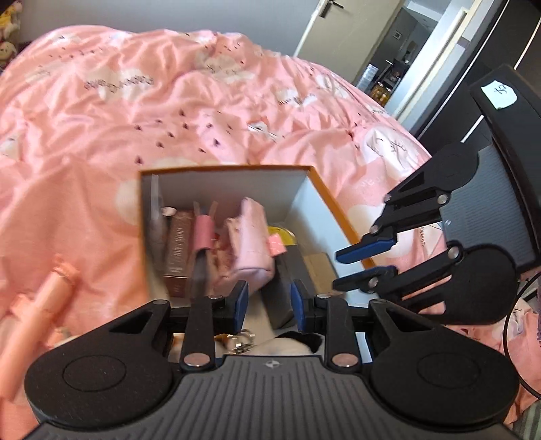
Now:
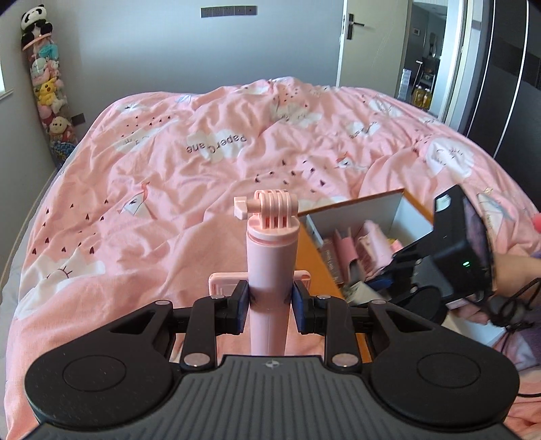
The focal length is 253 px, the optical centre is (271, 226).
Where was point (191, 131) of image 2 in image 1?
[98, 66]
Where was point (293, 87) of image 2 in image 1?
[236, 41]
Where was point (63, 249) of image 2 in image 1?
out of view
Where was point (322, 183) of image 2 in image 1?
[216, 143]
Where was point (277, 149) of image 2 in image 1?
[181, 97]
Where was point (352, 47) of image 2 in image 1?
[322, 25]
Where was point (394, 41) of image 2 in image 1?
[369, 32]
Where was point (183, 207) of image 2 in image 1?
[49, 149]
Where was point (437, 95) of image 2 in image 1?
[397, 96]
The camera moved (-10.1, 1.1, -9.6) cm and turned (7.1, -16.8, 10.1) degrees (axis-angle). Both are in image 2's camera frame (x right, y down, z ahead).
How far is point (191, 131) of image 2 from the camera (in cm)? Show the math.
Same point in image 1: (98, 66)
Lens distortion: too large to triangulate
Estimated depth ~ 63.2 cm
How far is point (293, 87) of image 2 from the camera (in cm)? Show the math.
Same point in image 1: (236, 41)
Lens distortion: too large to triangulate
Estimated depth ~ 97.0 cm
